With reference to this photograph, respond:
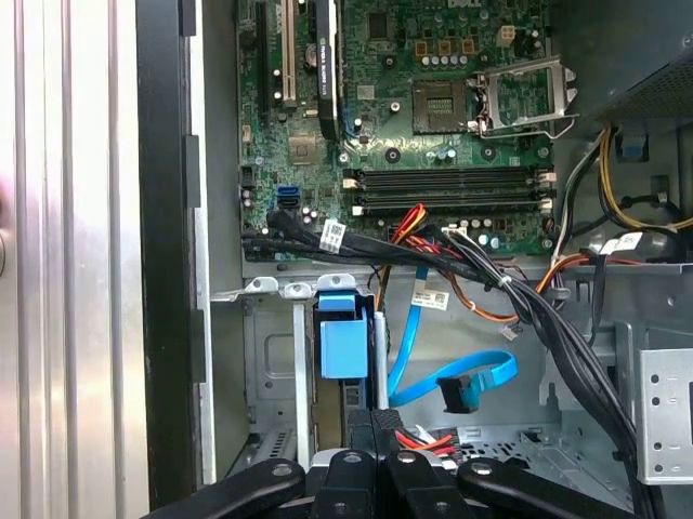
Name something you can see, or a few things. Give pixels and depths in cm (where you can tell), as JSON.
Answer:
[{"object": "blue flat cable", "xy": [449, 381]}, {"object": "disk", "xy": [344, 346], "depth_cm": 19.8}, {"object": "cage", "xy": [272, 358], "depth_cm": 35.6}]

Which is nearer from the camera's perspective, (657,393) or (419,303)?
(657,393)

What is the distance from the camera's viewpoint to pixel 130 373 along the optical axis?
36.2 centimetres

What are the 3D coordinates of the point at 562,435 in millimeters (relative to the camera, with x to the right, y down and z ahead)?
(174, 136, 339)

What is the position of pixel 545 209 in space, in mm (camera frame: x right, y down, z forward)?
(158, -43, 336)

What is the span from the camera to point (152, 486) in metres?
0.18

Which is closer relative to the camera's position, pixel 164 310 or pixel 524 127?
pixel 164 310

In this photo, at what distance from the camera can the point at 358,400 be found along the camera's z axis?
203 mm

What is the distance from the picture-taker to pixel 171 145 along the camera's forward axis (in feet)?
0.60

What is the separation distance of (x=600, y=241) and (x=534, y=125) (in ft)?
0.35

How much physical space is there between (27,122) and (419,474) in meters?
0.43

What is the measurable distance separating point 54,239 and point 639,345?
439 mm

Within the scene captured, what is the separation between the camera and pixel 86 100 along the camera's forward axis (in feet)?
1.21

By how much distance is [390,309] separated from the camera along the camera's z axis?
354mm

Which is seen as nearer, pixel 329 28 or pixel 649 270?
pixel 649 270

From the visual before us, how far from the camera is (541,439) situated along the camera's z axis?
0.34m

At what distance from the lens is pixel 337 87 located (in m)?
0.27

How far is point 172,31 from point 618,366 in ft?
1.18
